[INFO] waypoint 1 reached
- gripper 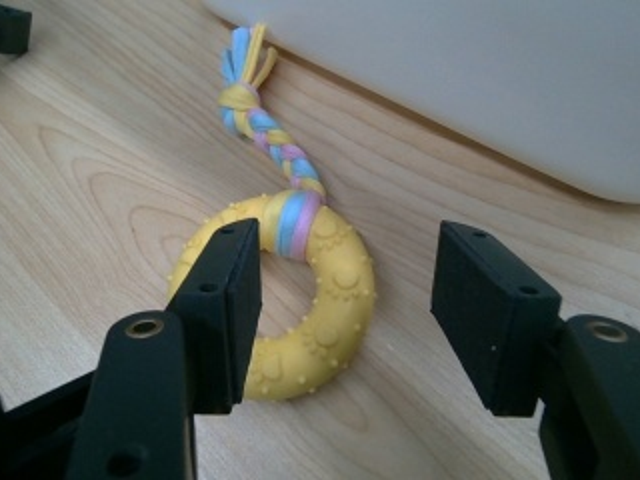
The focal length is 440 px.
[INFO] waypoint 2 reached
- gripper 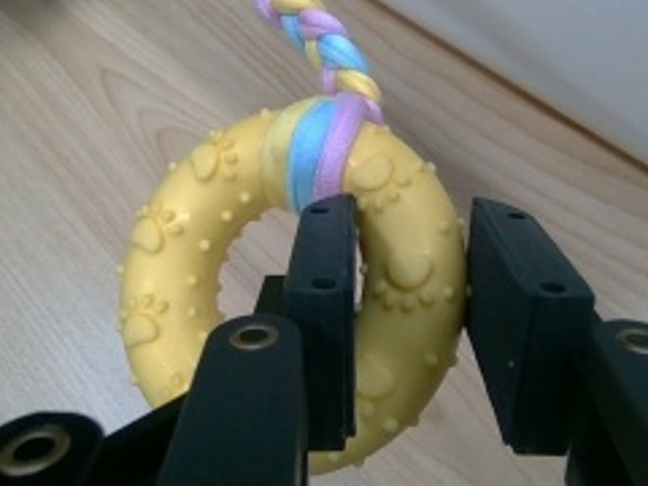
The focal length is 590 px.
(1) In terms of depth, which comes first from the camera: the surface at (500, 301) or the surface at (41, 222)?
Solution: The surface at (500, 301) sits closer.
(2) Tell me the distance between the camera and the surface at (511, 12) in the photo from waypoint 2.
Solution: 17.5 cm.
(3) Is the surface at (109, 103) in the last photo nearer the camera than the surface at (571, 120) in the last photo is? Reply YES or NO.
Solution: NO
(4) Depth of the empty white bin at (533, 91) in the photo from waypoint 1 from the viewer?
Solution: Approximately 12.8 cm.
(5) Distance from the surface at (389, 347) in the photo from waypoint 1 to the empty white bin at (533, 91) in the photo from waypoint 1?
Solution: Around 9.1 cm.
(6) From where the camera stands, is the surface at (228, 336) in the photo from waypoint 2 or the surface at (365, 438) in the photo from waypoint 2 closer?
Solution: The surface at (228, 336) in the photo from waypoint 2 is closer.
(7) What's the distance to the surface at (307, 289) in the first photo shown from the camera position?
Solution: The depth is 15.8 cm.
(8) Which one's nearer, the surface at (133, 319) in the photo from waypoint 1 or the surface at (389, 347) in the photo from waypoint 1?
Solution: The surface at (133, 319) in the photo from waypoint 1 is closer.
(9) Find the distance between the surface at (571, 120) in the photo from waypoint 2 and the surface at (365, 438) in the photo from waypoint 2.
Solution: Looks like 16.2 cm.
